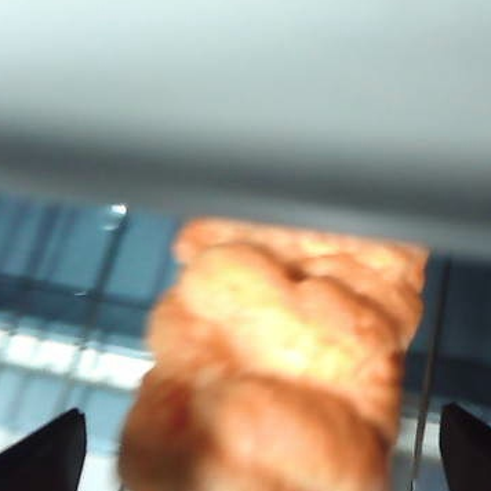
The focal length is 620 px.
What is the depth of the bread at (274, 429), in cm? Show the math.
Physical size: about 4.8 cm
Endpoints: (128, 411), (394, 444)
Size in the image = sqrt((394 - 128)^2 + (444 - 411)^2) = 268 px
Distance from the camera = focal length * physical size / size in the image = 620 * 4.8 / 268 = 11.1 cm
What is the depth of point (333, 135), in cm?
9.2
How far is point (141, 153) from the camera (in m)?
0.104
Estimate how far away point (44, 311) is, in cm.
22.7
